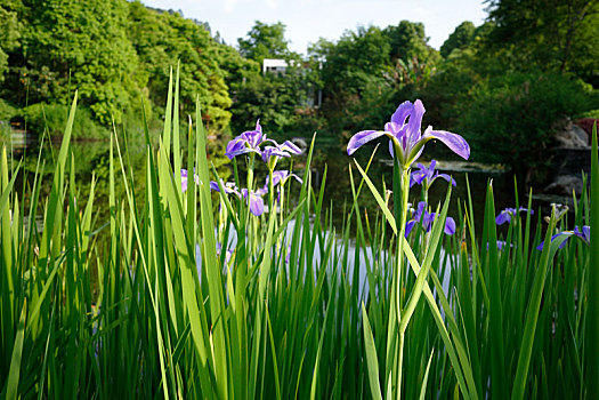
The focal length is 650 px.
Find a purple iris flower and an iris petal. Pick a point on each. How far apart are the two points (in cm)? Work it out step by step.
Purple iris flower: at (410, 135), depth ≈ 61.1 cm
Iris petal: at (362, 140), depth ≈ 60.9 cm
Offset in the image plane ≈ 4.5 cm
Depth offset = 61.1 - 60.9 = 0.2 cm
Distance = √(offset in the image plane² + depth offset²) = √(4.5² + 0.2²) = 4.5 cm
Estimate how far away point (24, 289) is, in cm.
65.3
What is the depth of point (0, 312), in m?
0.65
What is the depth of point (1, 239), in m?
0.65
